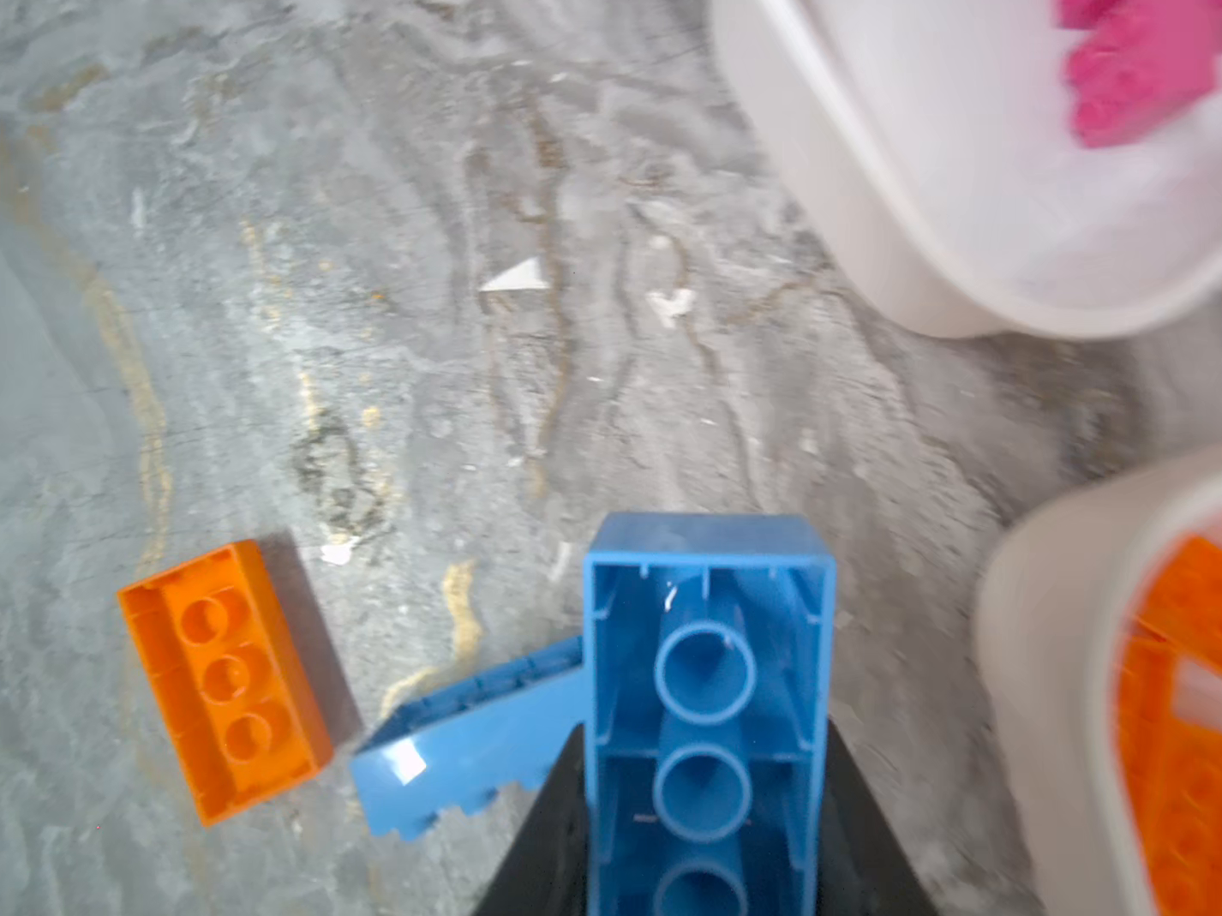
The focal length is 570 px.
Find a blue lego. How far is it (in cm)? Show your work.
Position in the image: (713, 855)
Edges: (587, 732), (826, 732)
Span in the image = 826 - 587 = 239 px
True span ~ 3.1 cm
Depth = focal length * true span / span in the image = 570 * 3.1 / 239 = 7.4 cm
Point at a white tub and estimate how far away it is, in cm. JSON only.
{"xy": [890, 44], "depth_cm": 19.0}
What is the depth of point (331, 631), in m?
0.171
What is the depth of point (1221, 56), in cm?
19.9
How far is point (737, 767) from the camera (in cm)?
7.0
